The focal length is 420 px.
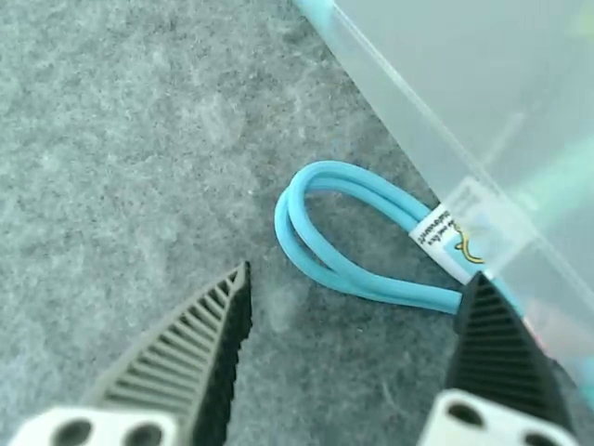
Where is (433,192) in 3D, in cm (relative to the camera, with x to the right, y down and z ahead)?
(5.4, -1.0, 16.0)

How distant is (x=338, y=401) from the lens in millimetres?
147

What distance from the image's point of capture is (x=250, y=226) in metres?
0.159

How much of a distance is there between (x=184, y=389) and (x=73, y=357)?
94 millimetres

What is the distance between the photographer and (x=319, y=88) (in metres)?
0.168

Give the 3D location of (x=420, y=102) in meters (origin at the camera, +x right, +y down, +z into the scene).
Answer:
(0.051, -0.045, 0.166)

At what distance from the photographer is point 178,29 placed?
0.568 feet

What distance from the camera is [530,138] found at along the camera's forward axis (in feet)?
0.534

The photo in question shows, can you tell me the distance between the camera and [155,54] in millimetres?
172

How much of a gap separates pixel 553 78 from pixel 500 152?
0.038 m

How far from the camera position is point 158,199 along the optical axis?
16.2cm

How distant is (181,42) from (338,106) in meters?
0.069

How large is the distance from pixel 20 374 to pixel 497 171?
0.631 ft

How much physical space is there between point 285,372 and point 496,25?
0.517 ft

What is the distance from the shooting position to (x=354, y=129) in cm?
16.5

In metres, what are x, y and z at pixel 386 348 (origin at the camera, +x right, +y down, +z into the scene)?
(0.034, 0.046, 0.149)

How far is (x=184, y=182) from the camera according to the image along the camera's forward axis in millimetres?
163

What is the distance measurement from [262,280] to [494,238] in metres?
0.086
